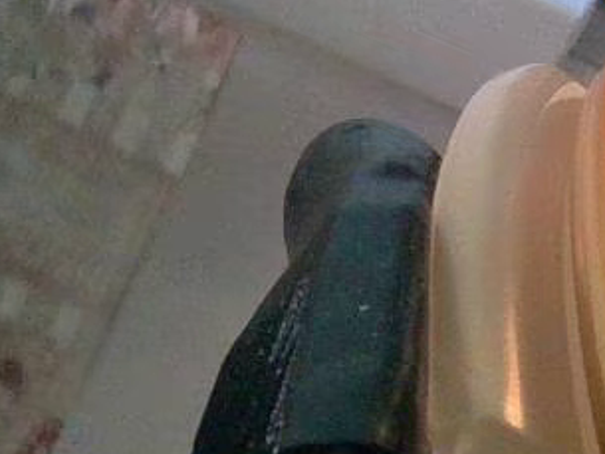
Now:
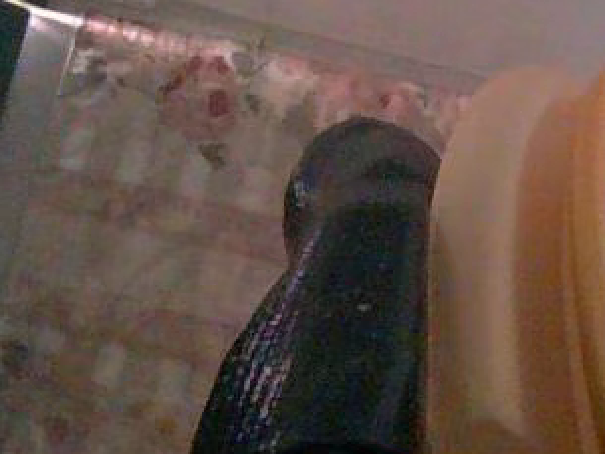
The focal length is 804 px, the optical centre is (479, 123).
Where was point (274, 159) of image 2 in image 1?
[0, 31]
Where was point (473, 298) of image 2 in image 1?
moved
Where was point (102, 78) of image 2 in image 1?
out of view
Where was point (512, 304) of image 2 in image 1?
moved
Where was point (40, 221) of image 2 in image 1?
out of view
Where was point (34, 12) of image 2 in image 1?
out of view
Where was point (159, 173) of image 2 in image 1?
out of view
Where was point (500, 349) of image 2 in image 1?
moved
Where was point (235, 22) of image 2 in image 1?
out of view
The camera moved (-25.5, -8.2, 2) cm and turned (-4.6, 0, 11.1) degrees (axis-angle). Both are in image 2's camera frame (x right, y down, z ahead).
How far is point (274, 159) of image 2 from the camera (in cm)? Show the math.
Match in image 1: (0, 31)
Lens distortion: too large to triangulate
Depth by eye ≈ 65.4 cm
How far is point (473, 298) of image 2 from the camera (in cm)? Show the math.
Match in image 1: it moved, so can't triangulate
Depth by eye ≈ 7.0 cm
